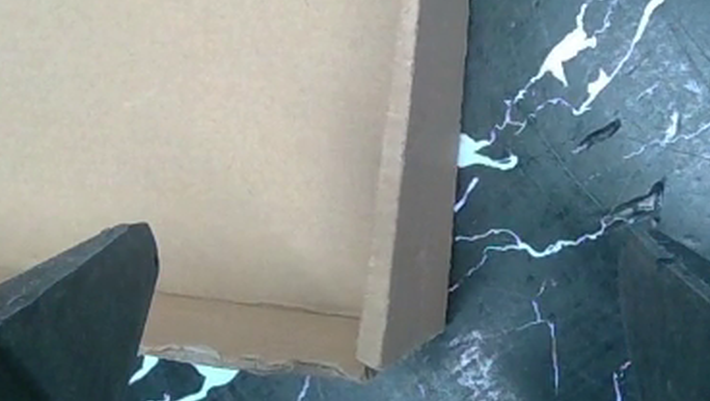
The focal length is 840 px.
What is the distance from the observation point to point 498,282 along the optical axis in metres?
0.231

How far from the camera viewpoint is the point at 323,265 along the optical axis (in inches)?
9.66

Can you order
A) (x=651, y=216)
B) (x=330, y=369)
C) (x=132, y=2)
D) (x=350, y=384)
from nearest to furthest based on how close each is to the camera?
1. (x=330, y=369)
2. (x=651, y=216)
3. (x=350, y=384)
4. (x=132, y=2)

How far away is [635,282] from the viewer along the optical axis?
137 millimetres

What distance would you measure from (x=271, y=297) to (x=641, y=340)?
13.6 centimetres

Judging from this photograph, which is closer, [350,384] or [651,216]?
[651,216]

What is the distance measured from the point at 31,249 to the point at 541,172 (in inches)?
6.44

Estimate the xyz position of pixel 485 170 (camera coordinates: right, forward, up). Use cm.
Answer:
(3.7, 23.2, 0.9)

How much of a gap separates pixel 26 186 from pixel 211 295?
0.244 ft

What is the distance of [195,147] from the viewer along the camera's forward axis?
258 millimetres

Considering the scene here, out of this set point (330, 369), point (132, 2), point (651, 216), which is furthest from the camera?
point (132, 2)

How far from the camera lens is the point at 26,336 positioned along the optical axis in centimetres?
10.6

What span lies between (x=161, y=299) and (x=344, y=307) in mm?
55

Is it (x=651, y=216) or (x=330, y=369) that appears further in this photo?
(x=651, y=216)

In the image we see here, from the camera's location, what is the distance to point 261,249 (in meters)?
0.251

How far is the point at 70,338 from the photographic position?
0.119m

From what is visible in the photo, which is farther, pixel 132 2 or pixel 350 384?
pixel 132 2

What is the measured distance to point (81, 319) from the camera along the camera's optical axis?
0.402 ft

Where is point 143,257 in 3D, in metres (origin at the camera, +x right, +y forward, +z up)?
(-0.037, 0.151, -0.010)

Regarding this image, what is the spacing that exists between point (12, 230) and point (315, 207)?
0.343ft

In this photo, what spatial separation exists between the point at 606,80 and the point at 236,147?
11.0 centimetres

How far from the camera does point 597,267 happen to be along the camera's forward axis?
22.2 cm

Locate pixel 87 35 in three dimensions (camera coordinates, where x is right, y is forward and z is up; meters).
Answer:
(-0.084, 0.271, 0.053)
